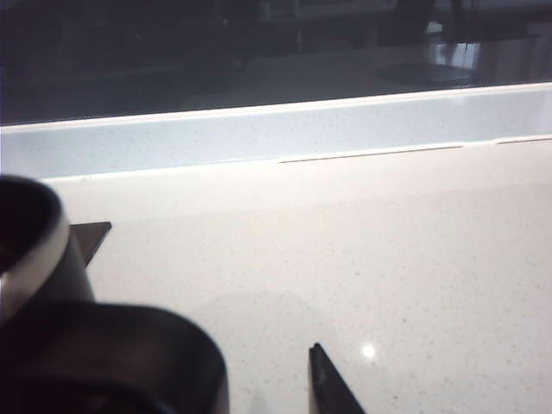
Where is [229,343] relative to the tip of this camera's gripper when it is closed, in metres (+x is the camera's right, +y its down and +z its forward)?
(-0.016, 0.031, 0.099)

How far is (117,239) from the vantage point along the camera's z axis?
29.1 cm

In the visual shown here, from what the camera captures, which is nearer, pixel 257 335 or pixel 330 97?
pixel 257 335

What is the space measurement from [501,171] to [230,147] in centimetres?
26.2

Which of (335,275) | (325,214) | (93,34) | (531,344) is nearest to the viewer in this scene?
(531,344)

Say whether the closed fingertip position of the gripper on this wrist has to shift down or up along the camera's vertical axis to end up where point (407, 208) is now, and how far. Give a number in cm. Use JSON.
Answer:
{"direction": "up", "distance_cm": 3.5}

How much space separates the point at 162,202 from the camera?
1.128 feet

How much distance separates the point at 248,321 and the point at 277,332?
0.018 m

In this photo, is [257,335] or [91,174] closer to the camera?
[257,335]

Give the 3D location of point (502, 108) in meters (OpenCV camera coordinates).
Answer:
(0.233, -0.103, 0.415)

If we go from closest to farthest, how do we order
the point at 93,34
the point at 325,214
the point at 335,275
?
the point at 335,275 < the point at 325,214 < the point at 93,34

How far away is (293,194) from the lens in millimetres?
345

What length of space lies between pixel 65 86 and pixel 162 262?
0.773 ft

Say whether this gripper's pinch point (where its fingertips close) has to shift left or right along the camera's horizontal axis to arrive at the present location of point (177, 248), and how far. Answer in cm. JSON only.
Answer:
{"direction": "left", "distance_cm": 6.4}

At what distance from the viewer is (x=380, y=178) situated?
1.194 ft

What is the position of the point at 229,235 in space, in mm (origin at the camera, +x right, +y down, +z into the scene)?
(-38, 22, 289)

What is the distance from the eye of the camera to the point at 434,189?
338 mm

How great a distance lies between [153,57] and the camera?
380 millimetres

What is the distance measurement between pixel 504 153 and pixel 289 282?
0.301 metres

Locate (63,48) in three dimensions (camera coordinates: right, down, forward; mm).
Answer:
(-204, -147, 369)

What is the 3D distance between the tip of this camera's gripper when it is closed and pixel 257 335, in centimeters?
10.6

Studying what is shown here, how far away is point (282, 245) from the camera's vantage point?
27.3cm

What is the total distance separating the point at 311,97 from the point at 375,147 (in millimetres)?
86

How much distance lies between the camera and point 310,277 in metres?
0.238

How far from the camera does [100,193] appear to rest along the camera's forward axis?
367 mm

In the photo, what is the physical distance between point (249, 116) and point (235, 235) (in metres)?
0.155

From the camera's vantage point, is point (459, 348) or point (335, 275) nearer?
point (459, 348)
